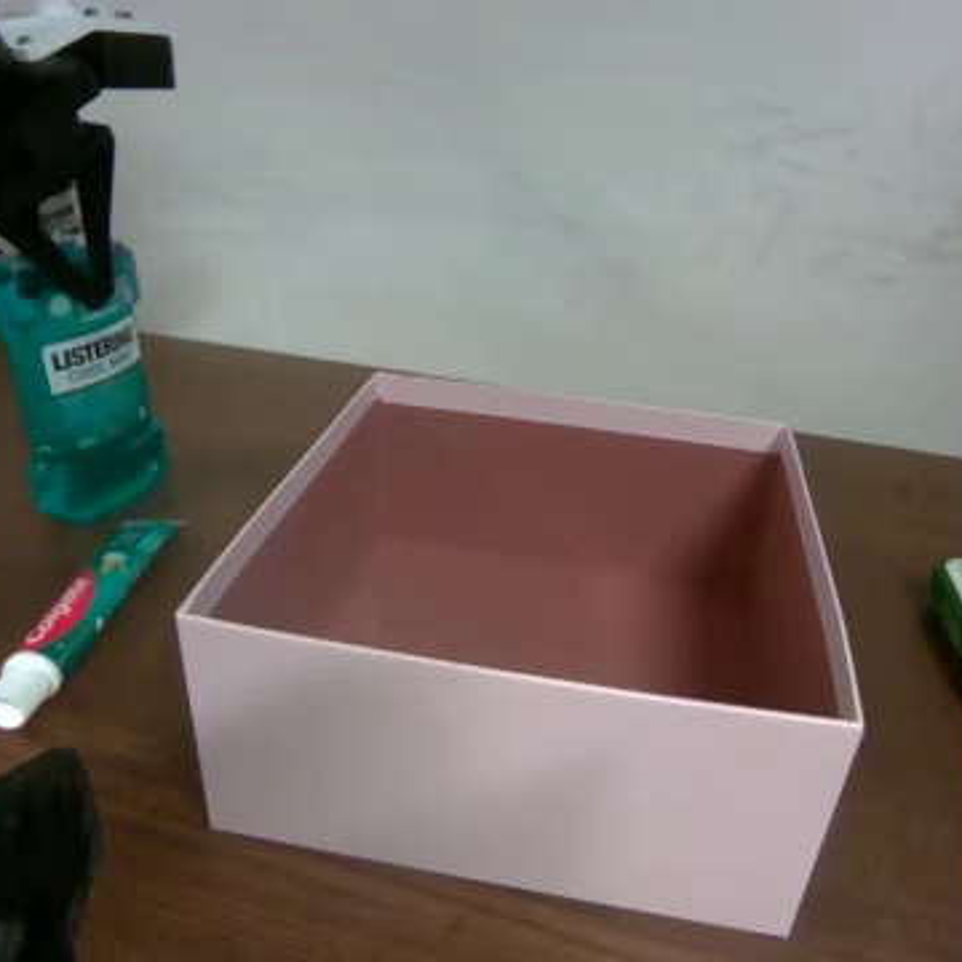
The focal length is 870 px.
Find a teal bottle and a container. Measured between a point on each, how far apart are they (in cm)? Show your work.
Teal bottle: pixel (97, 431), depth ~ 43.9 cm
Container: pixel (525, 605), depth ~ 41.0 cm
Difference across the image ~ 23.2 cm
Depth difference = 43.9 - 41.0 = 2.9 cm
Distance = sqrt(difference across the image**2 + depth difference**2) = sqrt(23.2**2 + 2.9**2) = 23.4 cm
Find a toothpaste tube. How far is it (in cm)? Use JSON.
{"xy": [54, 650], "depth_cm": 33.8}
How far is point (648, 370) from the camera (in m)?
0.62
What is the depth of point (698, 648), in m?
0.39
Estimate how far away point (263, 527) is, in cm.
29.0
